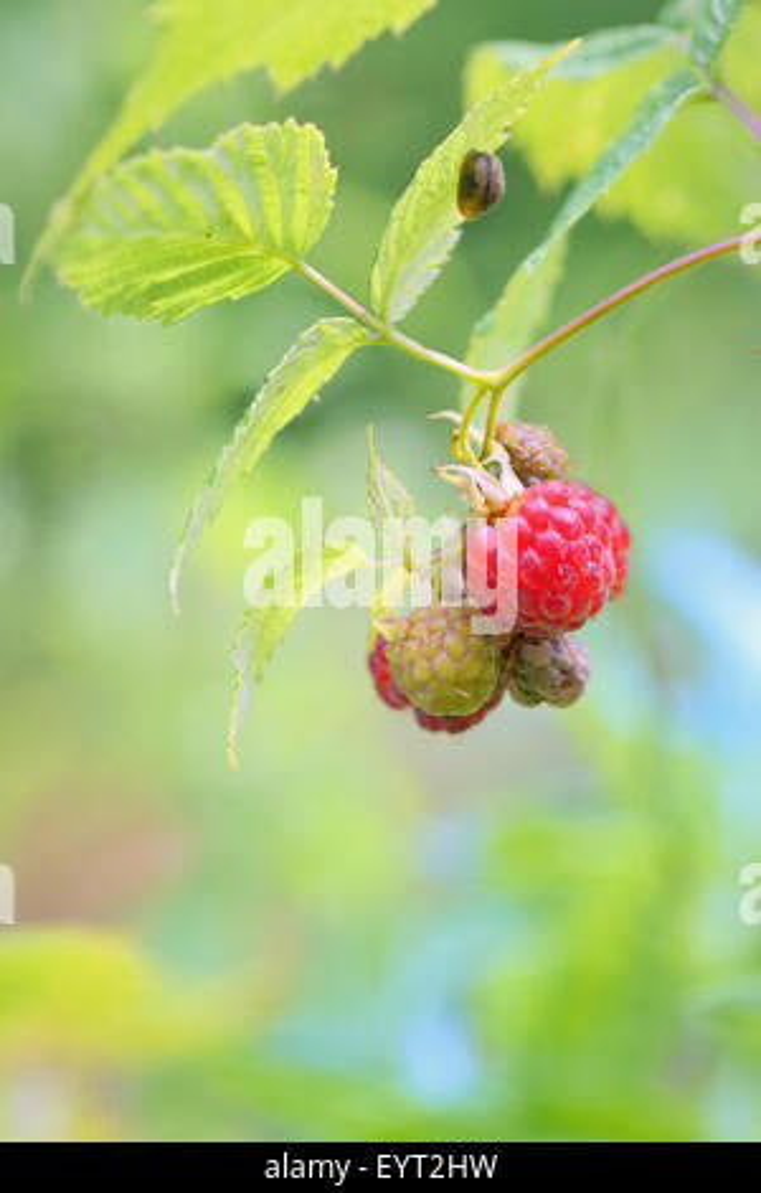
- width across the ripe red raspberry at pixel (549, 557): 1.9 cm
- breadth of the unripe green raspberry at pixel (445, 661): 1.4 cm
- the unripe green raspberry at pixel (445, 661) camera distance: 23.5 cm
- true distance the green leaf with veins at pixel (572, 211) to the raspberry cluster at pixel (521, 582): 4.3 cm
